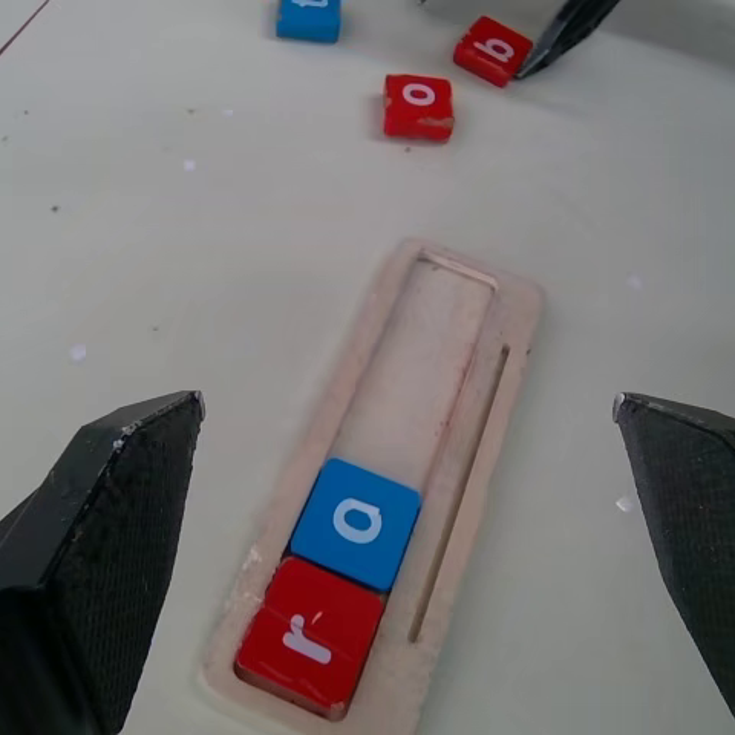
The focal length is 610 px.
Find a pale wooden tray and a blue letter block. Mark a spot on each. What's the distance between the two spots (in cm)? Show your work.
Pale wooden tray: pixel (418, 401), depth ~ 20.4 cm
Blue letter block: pixel (357, 521), depth ~ 17.8 cm
Difference in the image plane ~ 4.0 cm
Depth difference = 20.4 - 17.8 = 2.6 cm
Total distance = sqrt(difference in the image plane**2 + depth difference**2) = sqrt(4.0**2 + 2.6**2) = 4.8 cm
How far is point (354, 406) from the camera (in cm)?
20.1
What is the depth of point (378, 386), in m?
0.20
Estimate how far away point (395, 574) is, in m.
0.17
